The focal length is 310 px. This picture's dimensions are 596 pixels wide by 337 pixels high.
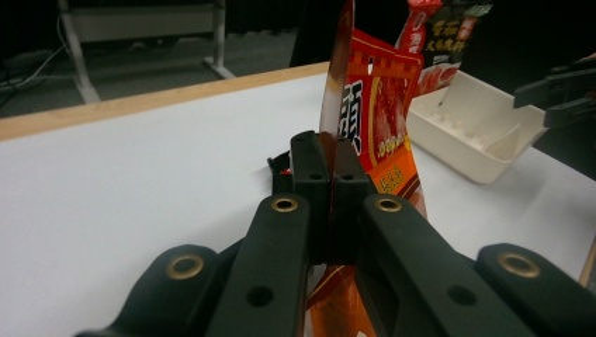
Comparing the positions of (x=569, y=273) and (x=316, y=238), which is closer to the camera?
(x=316, y=238)

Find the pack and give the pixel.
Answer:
[377, 106]

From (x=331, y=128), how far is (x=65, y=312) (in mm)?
248

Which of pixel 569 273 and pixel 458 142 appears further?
pixel 458 142

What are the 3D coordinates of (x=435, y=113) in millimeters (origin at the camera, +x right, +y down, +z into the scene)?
(255, -104, 566)

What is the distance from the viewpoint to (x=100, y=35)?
1.499 m

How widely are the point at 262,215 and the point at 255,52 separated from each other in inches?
96.21

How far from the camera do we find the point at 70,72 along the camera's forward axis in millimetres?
1691

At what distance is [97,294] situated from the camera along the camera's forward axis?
0.773 feet

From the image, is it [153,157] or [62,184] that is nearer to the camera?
[62,184]

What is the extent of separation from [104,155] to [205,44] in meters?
2.224

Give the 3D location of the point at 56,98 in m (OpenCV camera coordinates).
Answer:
(-1.198, -0.348, 1.503)

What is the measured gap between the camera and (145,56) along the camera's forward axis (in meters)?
1.980

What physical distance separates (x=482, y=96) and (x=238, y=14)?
91.21 inches

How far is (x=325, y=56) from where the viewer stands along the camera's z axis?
63.49 inches

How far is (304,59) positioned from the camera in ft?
5.427

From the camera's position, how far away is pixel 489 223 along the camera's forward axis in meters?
0.389

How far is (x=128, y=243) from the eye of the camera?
0.894ft
